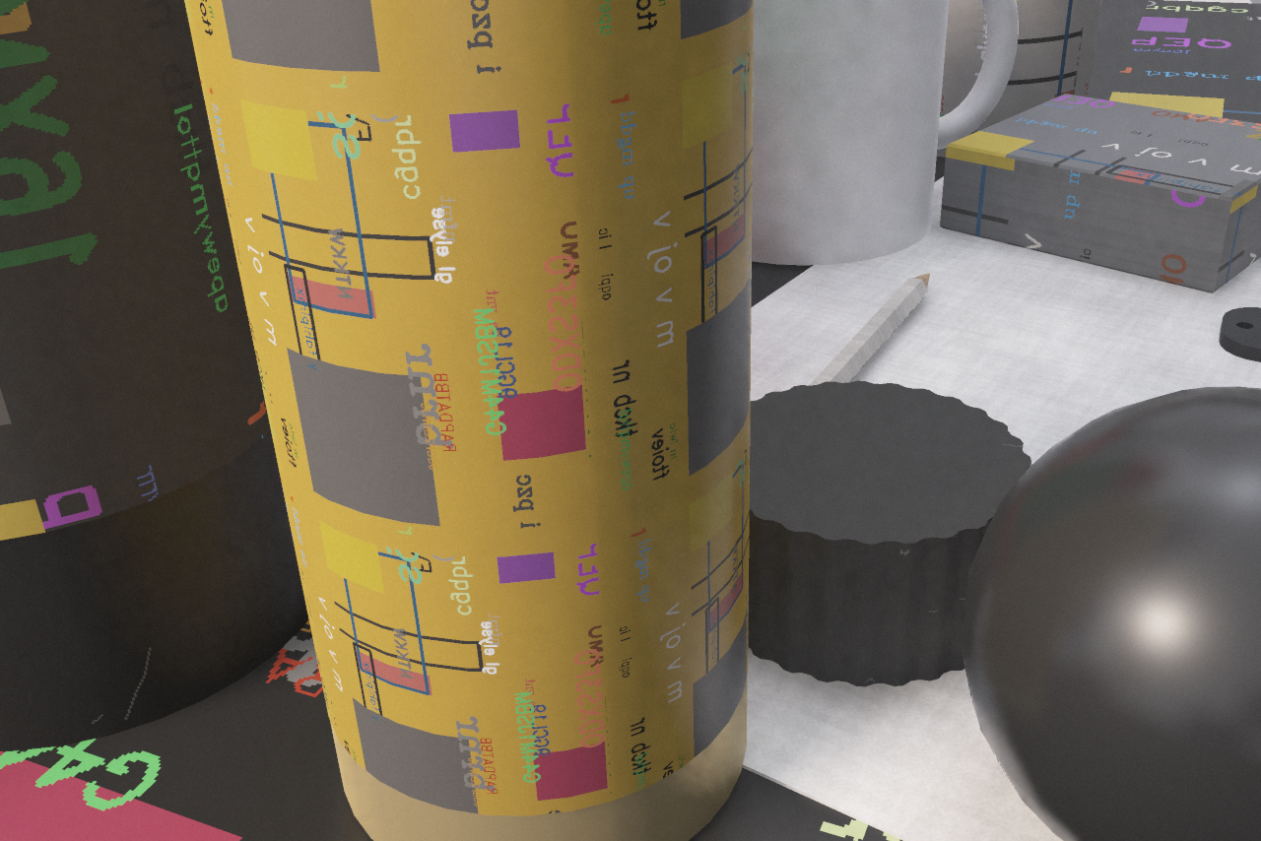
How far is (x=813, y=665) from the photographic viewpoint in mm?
209

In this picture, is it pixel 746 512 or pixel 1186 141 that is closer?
pixel 746 512

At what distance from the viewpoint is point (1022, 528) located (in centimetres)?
15.6

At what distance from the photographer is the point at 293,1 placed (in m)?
0.119

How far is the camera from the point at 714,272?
0.471ft

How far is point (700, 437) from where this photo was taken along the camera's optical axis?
151mm

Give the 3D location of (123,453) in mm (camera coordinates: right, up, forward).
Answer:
(-76, -5, 187)

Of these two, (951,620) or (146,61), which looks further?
(951,620)

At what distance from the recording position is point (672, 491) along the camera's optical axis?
5.92 inches

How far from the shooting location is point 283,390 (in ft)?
0.484

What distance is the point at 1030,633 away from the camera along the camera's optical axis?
0.148 meters

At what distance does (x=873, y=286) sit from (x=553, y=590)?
0.755 feet

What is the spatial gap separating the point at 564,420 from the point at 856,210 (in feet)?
0.808

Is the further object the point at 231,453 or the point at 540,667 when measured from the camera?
the point at 231,453

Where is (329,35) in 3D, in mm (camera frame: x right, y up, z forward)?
(-29, 37, 119)

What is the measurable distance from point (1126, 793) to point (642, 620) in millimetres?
59
